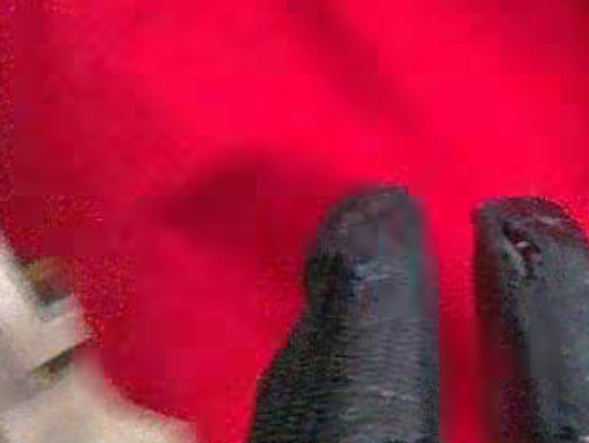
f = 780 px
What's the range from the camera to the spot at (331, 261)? 2.9 in
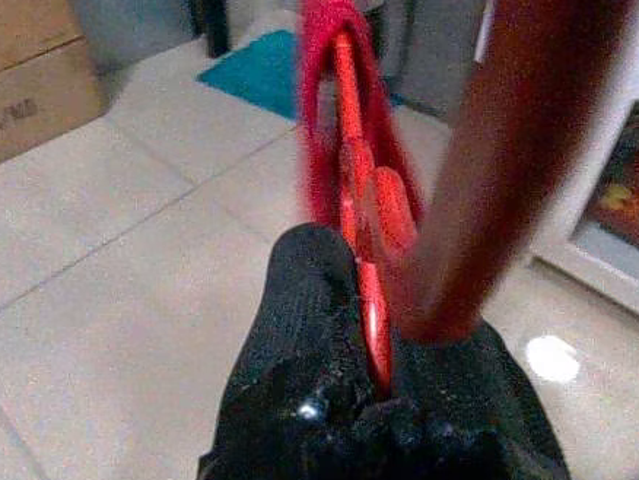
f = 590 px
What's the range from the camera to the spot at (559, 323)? 39.1 in
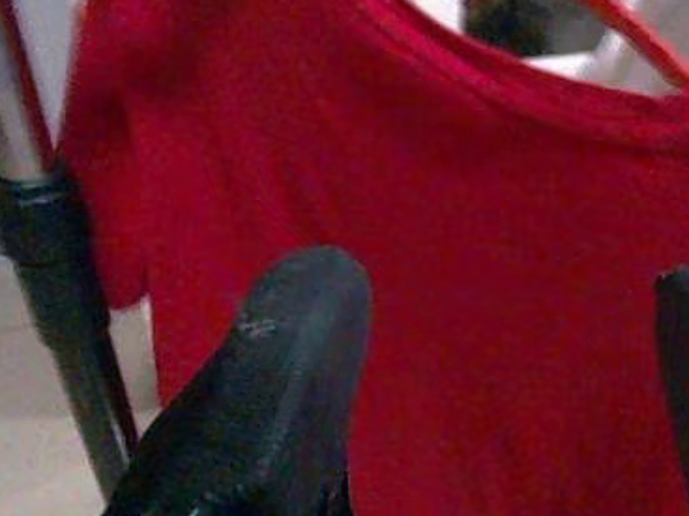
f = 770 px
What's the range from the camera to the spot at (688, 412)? 3.3 in
